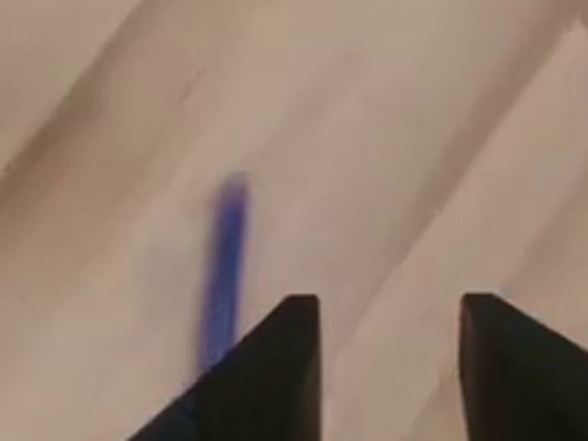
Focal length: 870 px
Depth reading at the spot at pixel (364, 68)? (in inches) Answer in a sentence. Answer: The camera's distance to the spot at pixel (364, 68) comes out to 12.9 inches.
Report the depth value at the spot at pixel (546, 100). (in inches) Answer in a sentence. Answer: The spot at pixel (546, 100) appears at a camera distance of 14.1 inches.
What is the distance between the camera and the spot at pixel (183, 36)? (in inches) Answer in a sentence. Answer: Relative to the camera, the spot at pixel (183, 36) sits at a depth of 11.9 inches.
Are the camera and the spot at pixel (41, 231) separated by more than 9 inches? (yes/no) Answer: yes
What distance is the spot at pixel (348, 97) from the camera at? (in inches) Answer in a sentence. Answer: From where the picture was taken, the spot at pixel (348, 97) is about 12.9 inches away.
